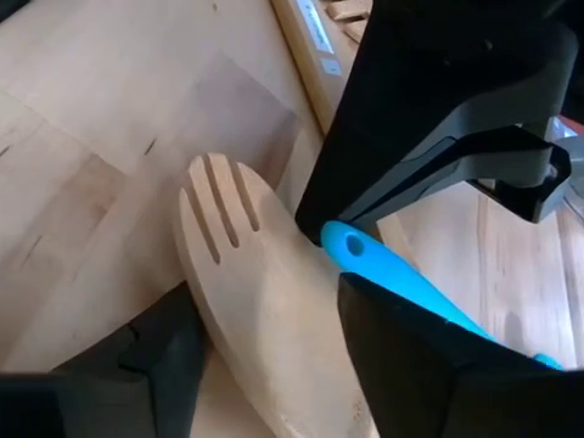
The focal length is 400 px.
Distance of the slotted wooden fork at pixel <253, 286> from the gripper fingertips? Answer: approximately 0.012 m
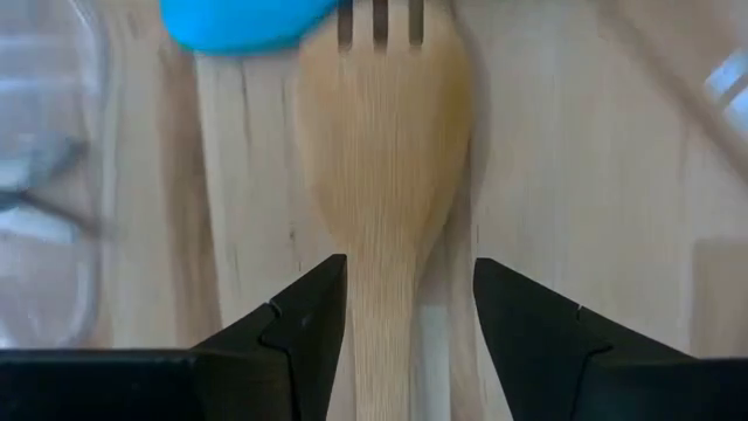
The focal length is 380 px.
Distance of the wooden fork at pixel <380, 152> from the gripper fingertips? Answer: approximately 0.047 m
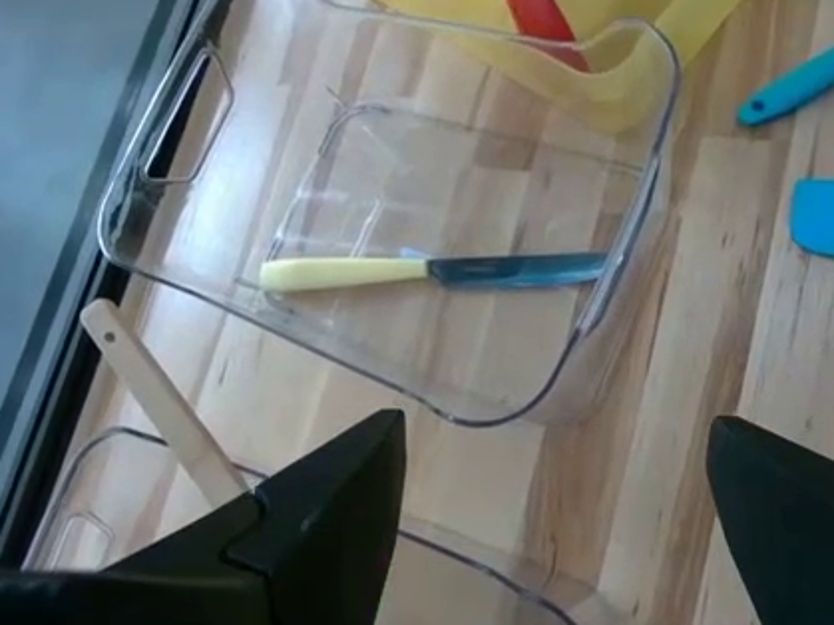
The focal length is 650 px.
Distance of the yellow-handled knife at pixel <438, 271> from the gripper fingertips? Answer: approximately 0.264 m
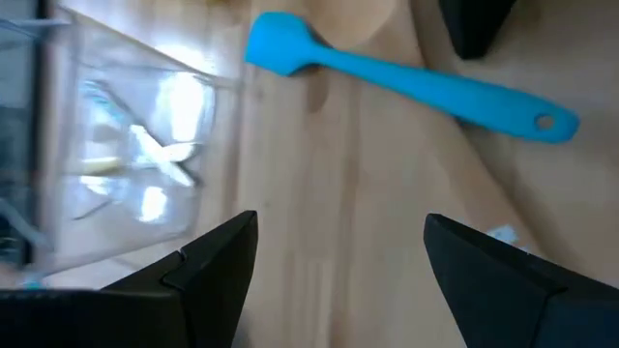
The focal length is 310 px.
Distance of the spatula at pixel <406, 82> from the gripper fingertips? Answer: approximately 0.098 m
